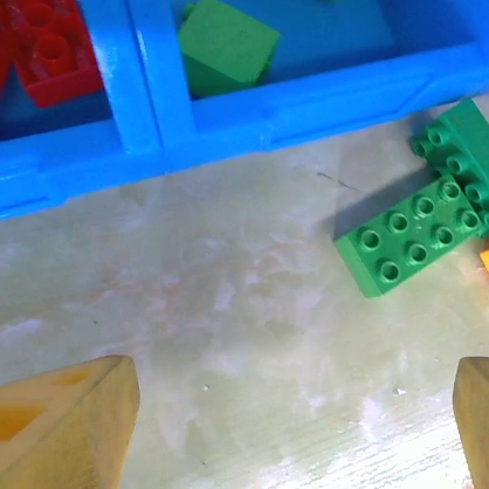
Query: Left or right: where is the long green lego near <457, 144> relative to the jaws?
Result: Right, as far as I can tell.
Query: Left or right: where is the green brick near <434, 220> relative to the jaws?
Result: Right, as far as I can tell.
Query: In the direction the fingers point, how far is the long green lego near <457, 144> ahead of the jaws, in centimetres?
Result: Around 13.6 cm to go.
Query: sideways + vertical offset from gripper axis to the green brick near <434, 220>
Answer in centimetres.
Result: It's 6.4 cm right and 3.7 cm down in the gripper's frame.
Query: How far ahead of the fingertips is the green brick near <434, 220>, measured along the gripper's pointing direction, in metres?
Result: It's 0.116 m.
